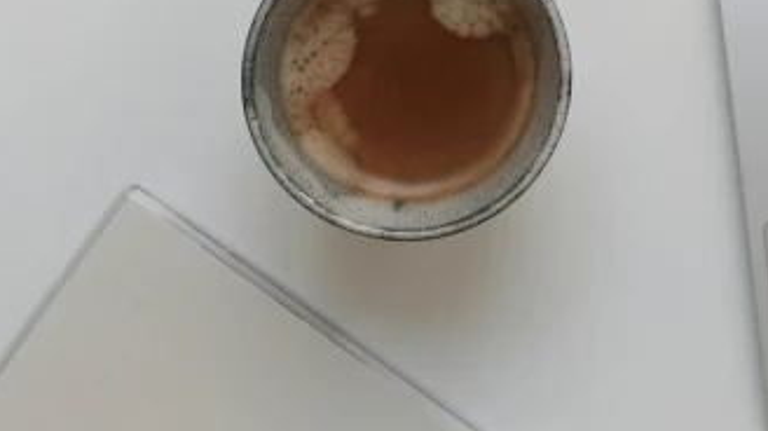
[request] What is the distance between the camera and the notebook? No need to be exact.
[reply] about 27 inches
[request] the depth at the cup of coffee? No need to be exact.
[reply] about 27 inches
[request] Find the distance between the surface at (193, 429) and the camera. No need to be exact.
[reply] about 27 inches
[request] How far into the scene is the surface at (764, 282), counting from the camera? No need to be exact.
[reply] about 27 inches
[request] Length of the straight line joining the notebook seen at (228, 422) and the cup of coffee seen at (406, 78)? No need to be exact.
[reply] about 5 inches
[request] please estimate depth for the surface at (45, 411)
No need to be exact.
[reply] about 27 inches
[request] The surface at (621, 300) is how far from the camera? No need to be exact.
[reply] about 27 inches
